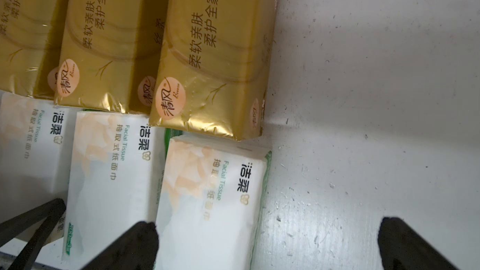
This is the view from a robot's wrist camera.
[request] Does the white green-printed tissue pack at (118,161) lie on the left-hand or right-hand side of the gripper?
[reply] left
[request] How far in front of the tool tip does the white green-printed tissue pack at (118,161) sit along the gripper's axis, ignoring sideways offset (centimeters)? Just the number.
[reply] 10.7
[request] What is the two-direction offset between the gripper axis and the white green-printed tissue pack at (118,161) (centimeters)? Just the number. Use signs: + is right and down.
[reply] -13.7, 5.4
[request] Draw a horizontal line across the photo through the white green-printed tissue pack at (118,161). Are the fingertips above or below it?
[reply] below
